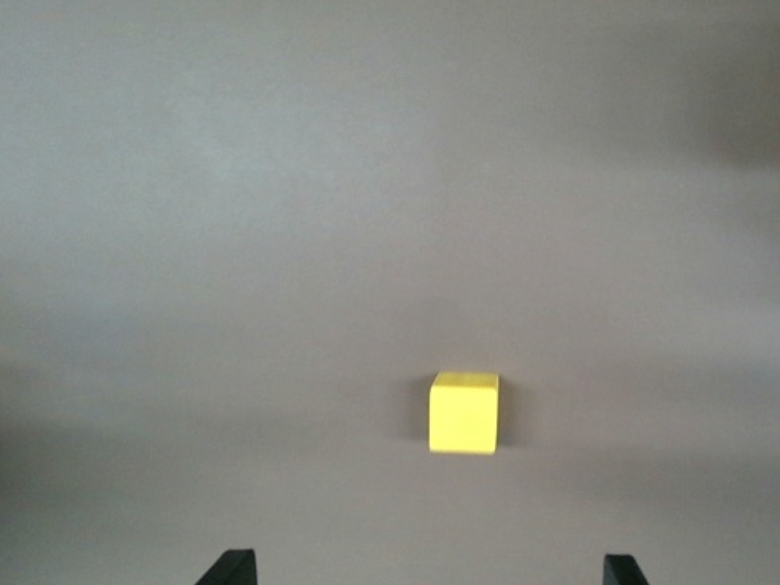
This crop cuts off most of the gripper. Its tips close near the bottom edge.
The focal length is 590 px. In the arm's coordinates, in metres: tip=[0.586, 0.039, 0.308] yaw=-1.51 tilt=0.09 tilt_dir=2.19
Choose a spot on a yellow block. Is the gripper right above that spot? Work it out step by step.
Yellow block: at (462, 396)
Where the gripper would land: (486, 364)
Error right in the picture ≈ -0.016 m
Error up in the picture ≈ -0.014 m
Picture right, in the arm's axes = (cos(yaw), sin(yaw)) = (cos(-1.51), sin(-1.51)) = (0.061, -0.998)
Picture up, in the arm's axes = (-sin(yaw), cos(yaw)) = (0.998, 0.061)
Move = error right * picture right + error up * picture up = -0.016 * (0.061, -0.998) + (-0.014) * (0.998, 0.061) = (-0.015, 0.015) m
Target = tip + move = (0.586, 0.039) + (-0.015, 0.015) = (0.571, 0.054) m
Length of the move = sqrt((-0.015)^2 + 0.015^2) = 0.021 m
Lined up (within 0.02 m)? 0.021 >= 0.02, so no
